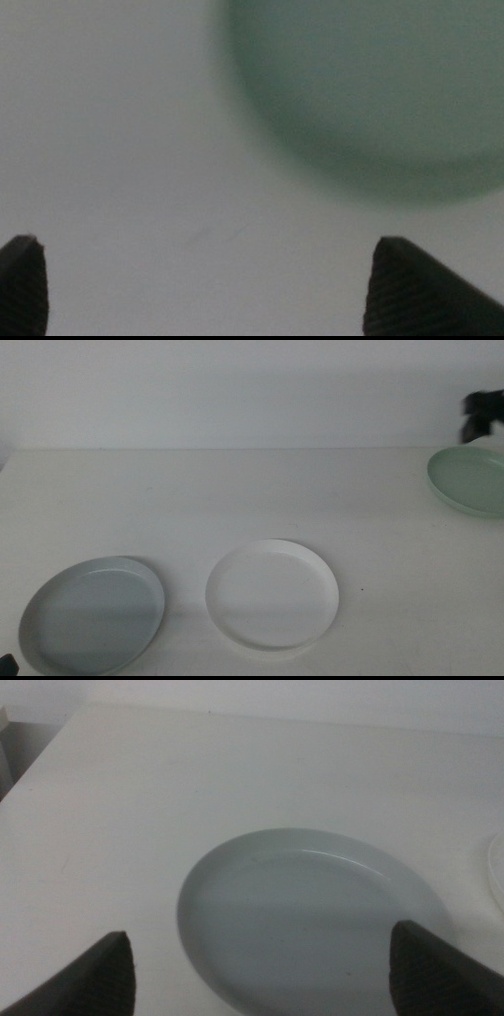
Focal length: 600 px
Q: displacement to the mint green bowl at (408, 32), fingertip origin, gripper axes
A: right: 10 centimeters, up: 1 centimeter, forward: 18 centimeters
